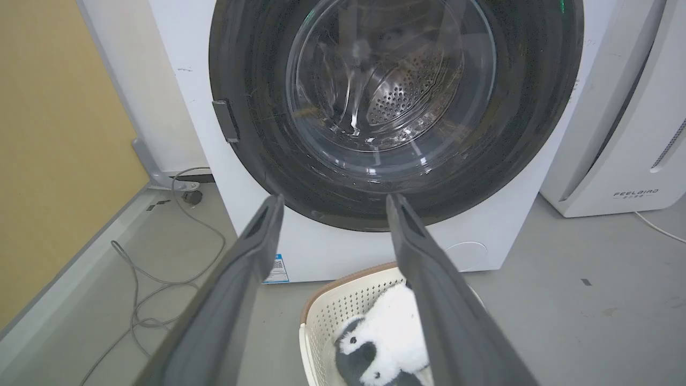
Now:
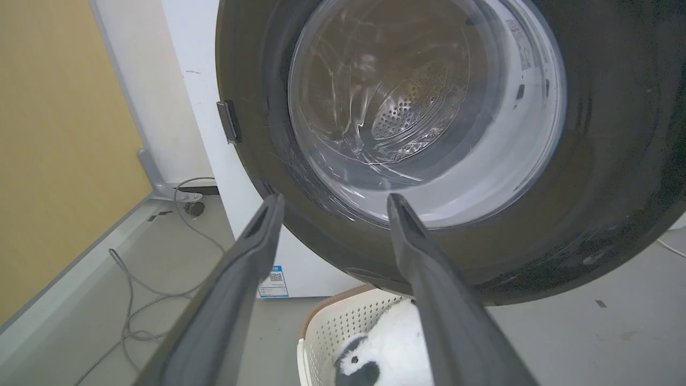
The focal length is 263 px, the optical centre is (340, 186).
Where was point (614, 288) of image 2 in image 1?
[599, 267]
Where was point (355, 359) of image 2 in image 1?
[353, 340]
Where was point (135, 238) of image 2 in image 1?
[136, 229]
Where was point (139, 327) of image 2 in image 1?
[146, 315]
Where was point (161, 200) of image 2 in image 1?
[159, 190]
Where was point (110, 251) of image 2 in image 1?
[112, 242]
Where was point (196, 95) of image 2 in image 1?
[190, 93]
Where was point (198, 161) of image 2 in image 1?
[192, 150]
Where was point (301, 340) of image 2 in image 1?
[302, 324]
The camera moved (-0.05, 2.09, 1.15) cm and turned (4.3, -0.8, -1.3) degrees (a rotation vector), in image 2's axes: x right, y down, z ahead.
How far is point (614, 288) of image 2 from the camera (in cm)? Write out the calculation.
In image 1: (599, 267)
Lens distortion: too large to triangulate
Estimated depth ≈ 60.9 cm
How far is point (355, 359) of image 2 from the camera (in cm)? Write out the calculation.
In image 1: (353, 340)
Lens distortion: small
Corrected for the turn = (353, 340) rotated by (-4.3, 0.8, 1.3) degrees = (354, 368)
Disparity in y = 368 - 359 = 9 px, too small to triangulate
Estimated depth ≈ 43.8 cm
